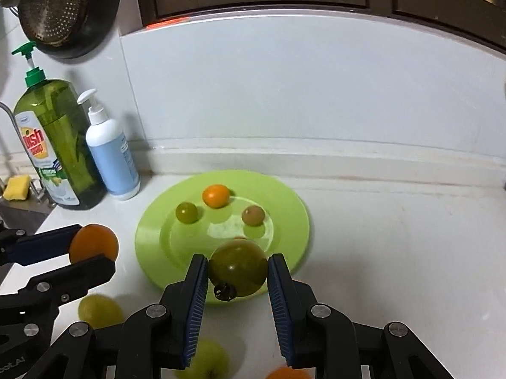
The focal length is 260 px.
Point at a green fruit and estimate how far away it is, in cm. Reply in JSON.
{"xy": [238, 266], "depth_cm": 10.8}
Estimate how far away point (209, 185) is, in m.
0.393
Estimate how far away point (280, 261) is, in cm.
10.8
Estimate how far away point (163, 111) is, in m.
0.396
